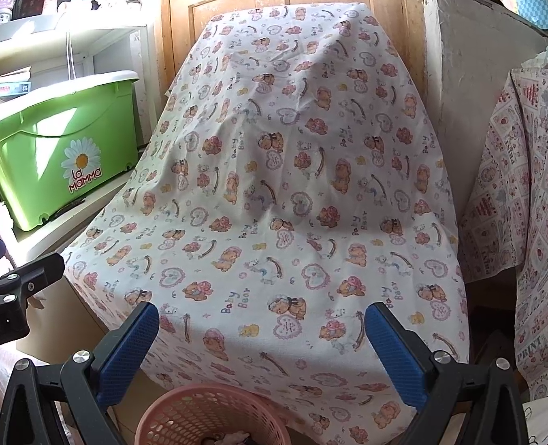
The difference in camera distance, the bear-print cloth-covered bench at (x=263, y=202) minus point (x=253, y=269), is 8.1 centimeters.
From where the picture was taken, the pink perforated plastic basket at (x=165, y=425) is about 30.1 centimeters away.
Checking point (x=221, y=58) against point (x=318, y=335), the one with less depth is point (x=318, y=335).
